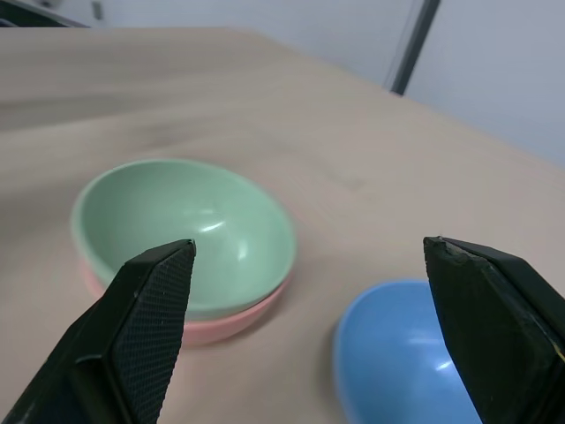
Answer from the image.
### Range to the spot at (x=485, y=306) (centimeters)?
The spot at (x=485, y=306) sits about 7.0 centimeters away.

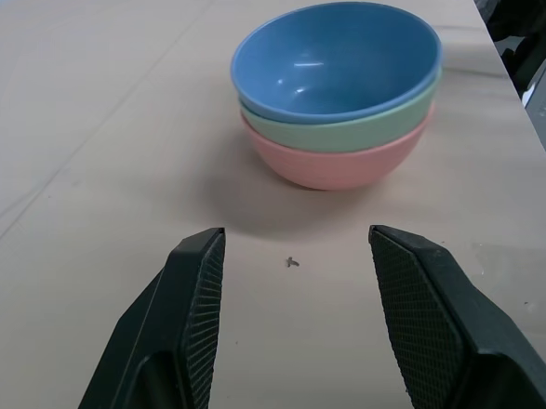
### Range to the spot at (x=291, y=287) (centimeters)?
The spot at (x=291, y=287) sits about 22.2 centimeters away.

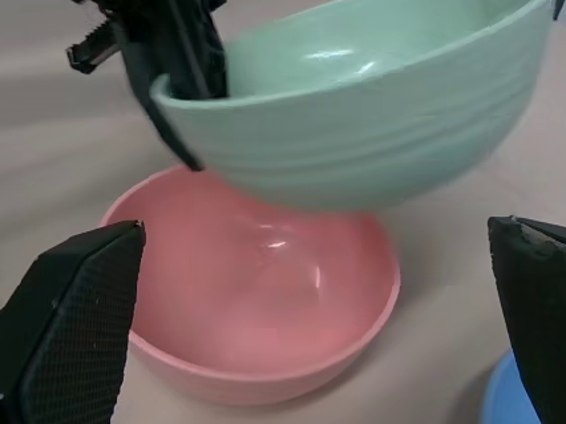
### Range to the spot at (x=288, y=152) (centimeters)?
The spot at (x=288, y=152) sits about 14.4 centimeters away.

